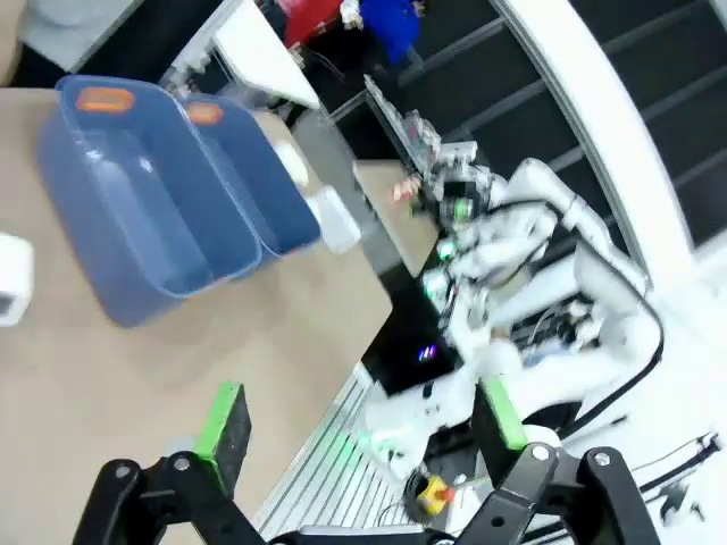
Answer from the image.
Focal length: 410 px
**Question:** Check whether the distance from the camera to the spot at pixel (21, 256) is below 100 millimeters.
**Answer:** no

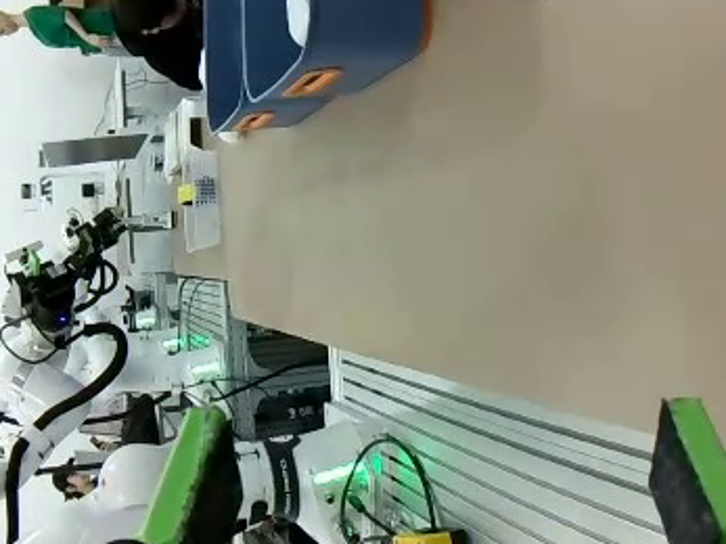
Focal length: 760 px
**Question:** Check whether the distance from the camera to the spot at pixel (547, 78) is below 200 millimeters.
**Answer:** no

